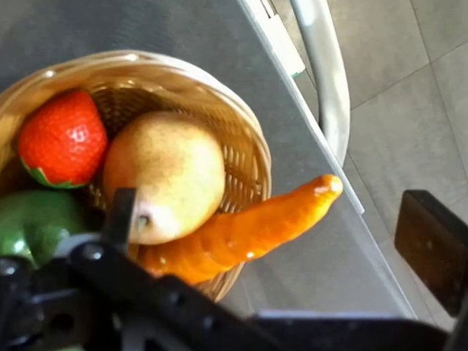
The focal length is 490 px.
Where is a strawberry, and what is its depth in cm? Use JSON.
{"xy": [65, 139], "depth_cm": 22.0}
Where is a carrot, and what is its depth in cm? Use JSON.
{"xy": [246, 232], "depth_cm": 22.2}
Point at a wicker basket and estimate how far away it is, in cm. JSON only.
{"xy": [243, 166], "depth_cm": 25.3}
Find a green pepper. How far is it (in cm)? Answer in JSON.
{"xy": [28, 225], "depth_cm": 21.8}
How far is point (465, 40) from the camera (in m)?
1.34
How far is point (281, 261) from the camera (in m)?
0.38
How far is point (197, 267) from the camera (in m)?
0.23
